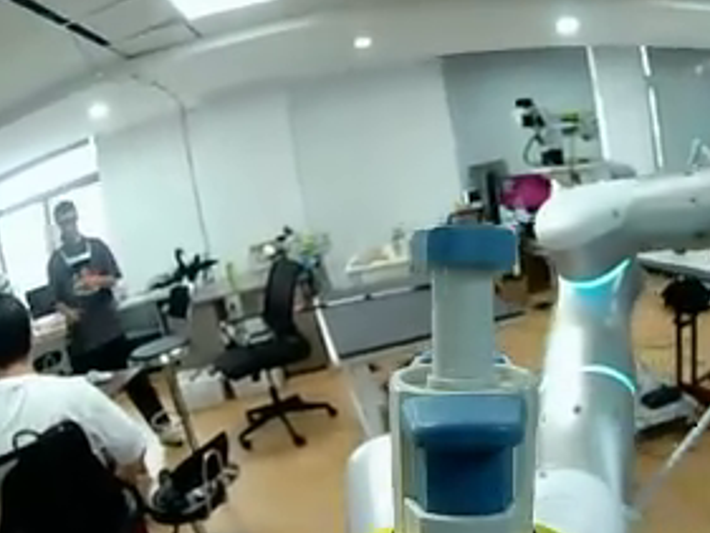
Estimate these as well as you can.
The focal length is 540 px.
The z-distance from the camera to the surface at (x=387, y=253) is 3.94 metres.
The distance separating the surface at (x=97, y=112) and the surface at (x=74, y=119) is roughly 0.22 metres.
From the viewpoint of this photo, the surface at (x=266, y=332) is 3.33 metres away.
The depth of the surface at (x=97, y=112) is 4.30 metres.
The estimated depth of the surface at (x=74, y=119) from the camera is 4.24 metres.
